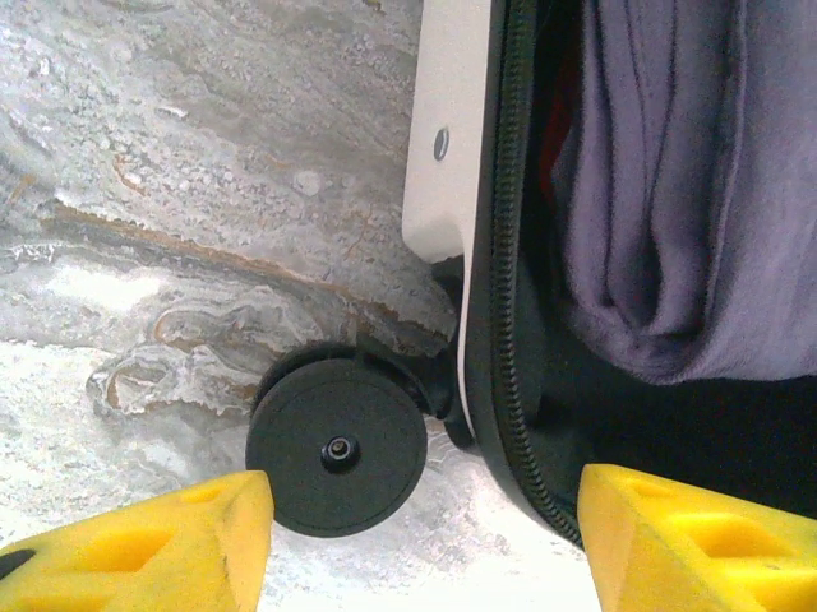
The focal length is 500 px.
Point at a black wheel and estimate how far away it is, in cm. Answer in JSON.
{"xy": [338, 440], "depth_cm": 16.1}
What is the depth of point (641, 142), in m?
0.15
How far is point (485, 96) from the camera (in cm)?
11.8
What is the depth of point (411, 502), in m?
0.21
